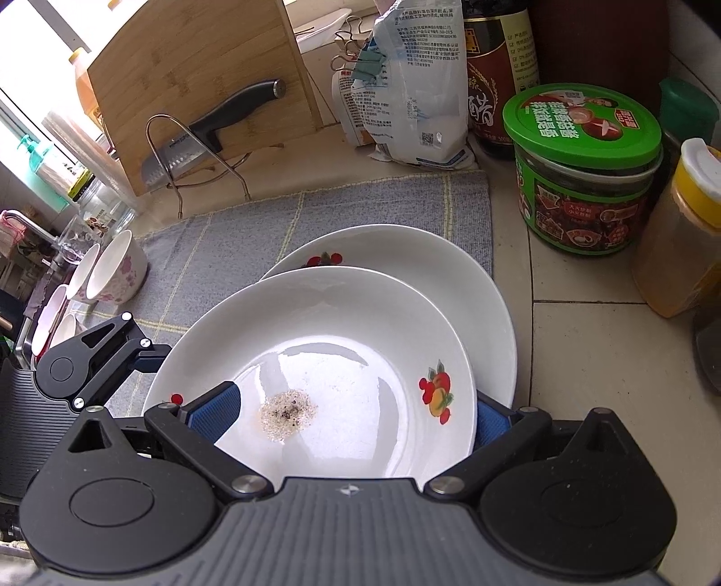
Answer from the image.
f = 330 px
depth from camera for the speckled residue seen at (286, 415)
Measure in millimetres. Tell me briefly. Its depth is about 155 mm.
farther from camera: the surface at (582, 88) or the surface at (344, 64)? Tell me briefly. It's the surface at (344, 64).
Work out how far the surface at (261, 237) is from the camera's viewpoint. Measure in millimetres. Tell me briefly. About 315 mm.
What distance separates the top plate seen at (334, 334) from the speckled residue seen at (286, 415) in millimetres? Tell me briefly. Around 46 mm, point to point.
